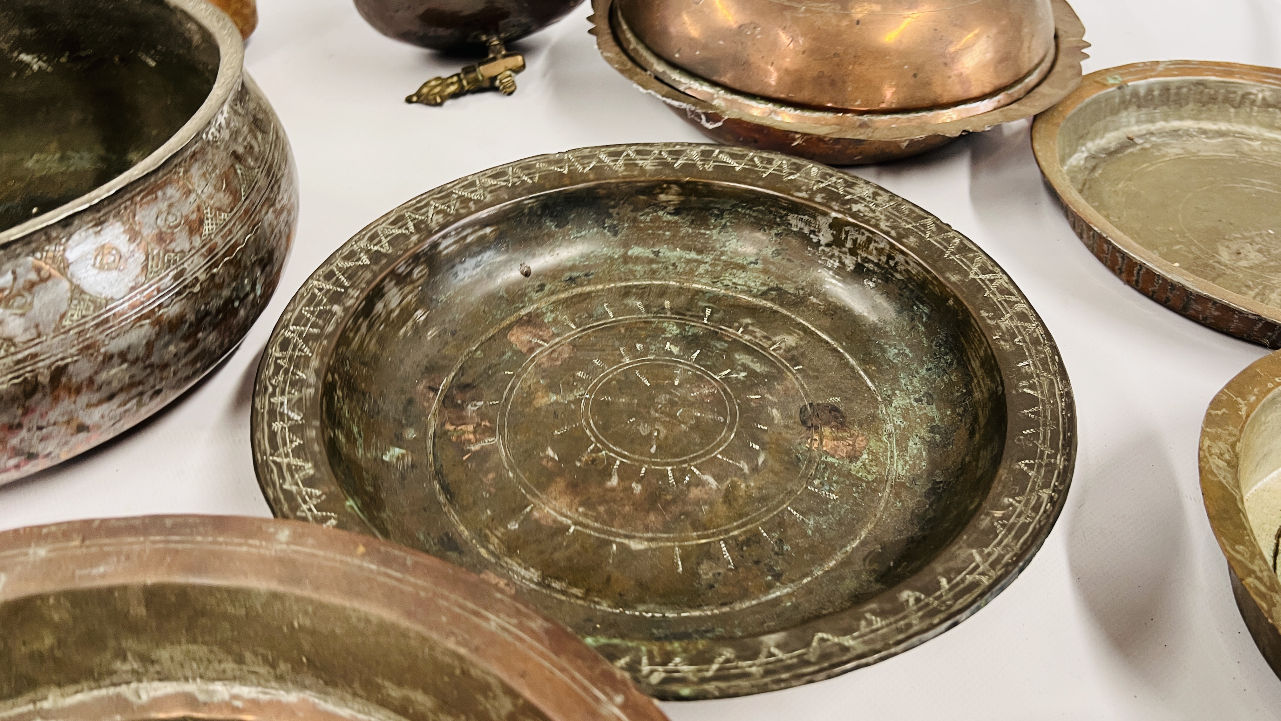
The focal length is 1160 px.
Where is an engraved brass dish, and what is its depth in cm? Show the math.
Position in the image: (682, 407)
Endpoints: (265, 355), (1072, 458)
Apparent size = √((1072 − 265)² + (458 − 355)²) = 814 px
True size ≈ 33.0 cm
Distance = focal length × true size ÷ apparent size = 1160 × 33.0 ÷ 814 = 47.0 cm
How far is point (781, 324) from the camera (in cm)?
52.3
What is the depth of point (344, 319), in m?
0.45
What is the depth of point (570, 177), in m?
0.54
